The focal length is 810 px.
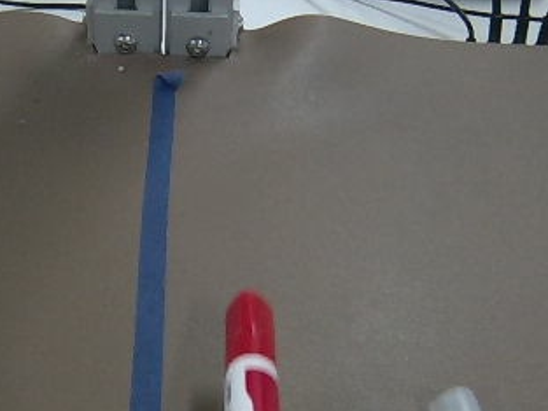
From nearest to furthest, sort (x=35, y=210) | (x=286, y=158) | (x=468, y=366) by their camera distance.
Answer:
(x=468, y=366)
(x=35, y=210)
(x=286, y=158)

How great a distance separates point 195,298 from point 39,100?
0.130m

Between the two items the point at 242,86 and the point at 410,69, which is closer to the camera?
the point at 242,86

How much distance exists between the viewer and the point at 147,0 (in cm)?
36.1

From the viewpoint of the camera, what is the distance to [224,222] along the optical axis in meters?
0.317

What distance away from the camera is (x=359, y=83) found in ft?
1.279

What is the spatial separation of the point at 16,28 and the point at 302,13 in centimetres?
28.7

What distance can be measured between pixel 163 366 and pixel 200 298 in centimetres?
3.2

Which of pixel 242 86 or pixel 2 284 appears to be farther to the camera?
pixel 242 86

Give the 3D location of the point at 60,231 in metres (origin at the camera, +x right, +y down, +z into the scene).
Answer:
(-0.081, 0.010, 0.305)

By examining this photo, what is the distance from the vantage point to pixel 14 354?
0.863ft

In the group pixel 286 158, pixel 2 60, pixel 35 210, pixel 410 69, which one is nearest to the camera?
pixel 35 210

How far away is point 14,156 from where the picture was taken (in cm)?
33.1

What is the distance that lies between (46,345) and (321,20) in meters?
0.220

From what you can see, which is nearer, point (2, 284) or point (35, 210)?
point (2, 284)

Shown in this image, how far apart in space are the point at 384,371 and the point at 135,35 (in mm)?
192

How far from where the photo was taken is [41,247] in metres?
0.298

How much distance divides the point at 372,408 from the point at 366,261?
6.5 centimetres

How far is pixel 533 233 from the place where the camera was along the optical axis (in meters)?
0.331

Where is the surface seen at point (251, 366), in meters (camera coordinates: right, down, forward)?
(-0.006, 0.040, 0.199)

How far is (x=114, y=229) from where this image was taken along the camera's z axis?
308 millimetres

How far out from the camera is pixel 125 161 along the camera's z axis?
0.335 meters

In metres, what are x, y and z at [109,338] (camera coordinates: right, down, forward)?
(-0.056, 0.045, 0.272)
